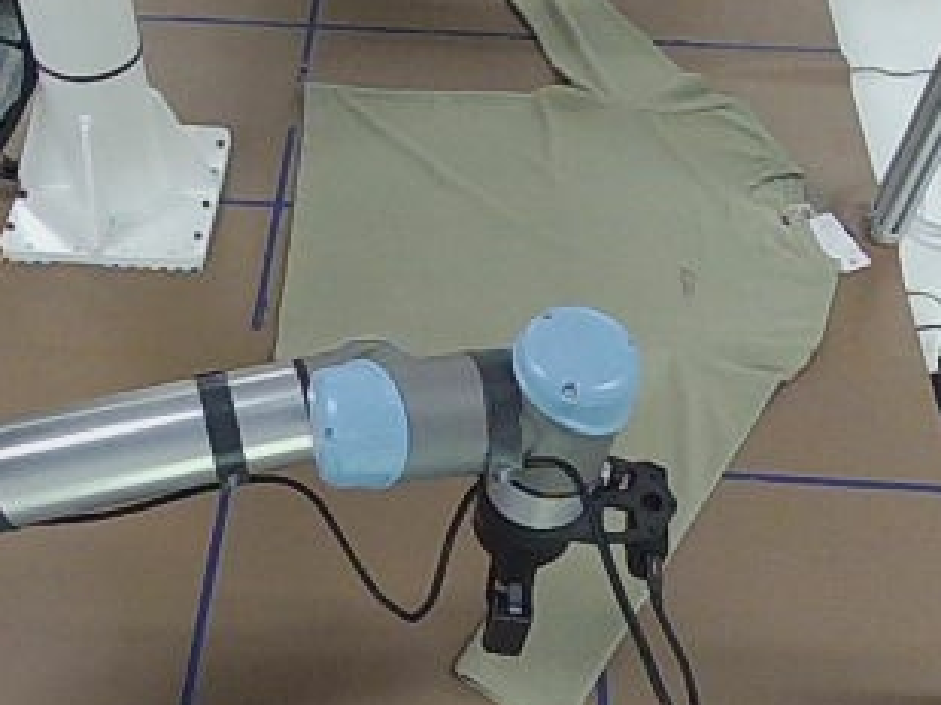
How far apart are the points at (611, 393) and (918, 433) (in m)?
0.779
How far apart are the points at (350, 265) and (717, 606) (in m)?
0.613
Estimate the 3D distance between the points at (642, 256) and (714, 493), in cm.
35.9
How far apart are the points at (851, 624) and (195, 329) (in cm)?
79.9
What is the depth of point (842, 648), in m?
1.111
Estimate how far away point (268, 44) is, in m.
1.688
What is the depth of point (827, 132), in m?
1.571
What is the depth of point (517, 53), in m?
1.677
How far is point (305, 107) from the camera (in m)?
1.582
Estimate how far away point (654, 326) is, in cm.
134.9
